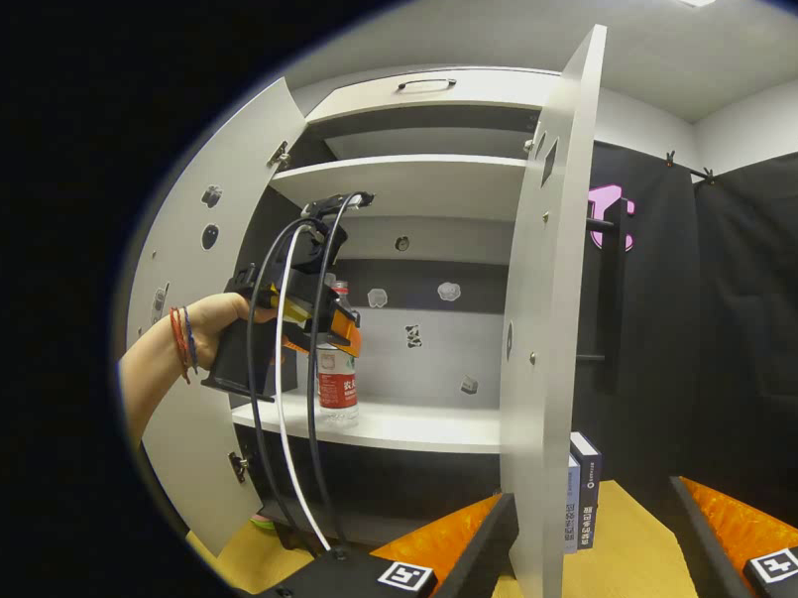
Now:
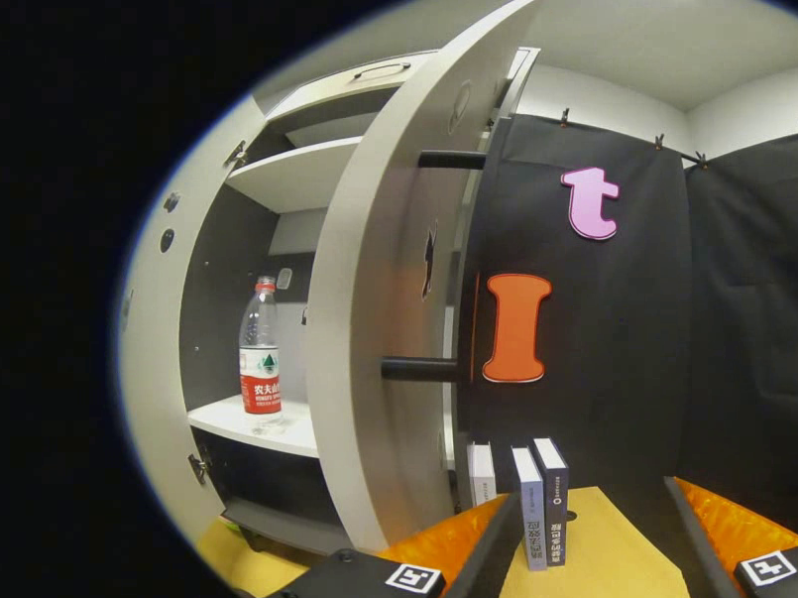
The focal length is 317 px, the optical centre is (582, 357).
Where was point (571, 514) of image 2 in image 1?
[597, 501]
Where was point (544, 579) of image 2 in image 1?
[575, 560]
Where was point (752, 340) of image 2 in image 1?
[756, 345]
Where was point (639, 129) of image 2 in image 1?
[651, 145]
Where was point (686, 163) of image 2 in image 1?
[695, 178]
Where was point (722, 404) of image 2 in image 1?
[728, 403]
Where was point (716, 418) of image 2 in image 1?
[723, 416]
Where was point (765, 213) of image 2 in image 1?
[768, 229]
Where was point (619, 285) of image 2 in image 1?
[635, 295]
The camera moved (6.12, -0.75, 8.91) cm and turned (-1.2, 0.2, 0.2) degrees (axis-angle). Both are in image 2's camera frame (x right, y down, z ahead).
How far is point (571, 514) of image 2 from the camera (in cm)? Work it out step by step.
Same point in image 1: (597, 501)
Lens distortion: too large to triangulate
Estimated depth: about 78.7 cm
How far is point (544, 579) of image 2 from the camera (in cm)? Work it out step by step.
Same point in image 1: (575, 560)
Lens distortion: too large to triangulate
Estimated depth: about 49.0 cm
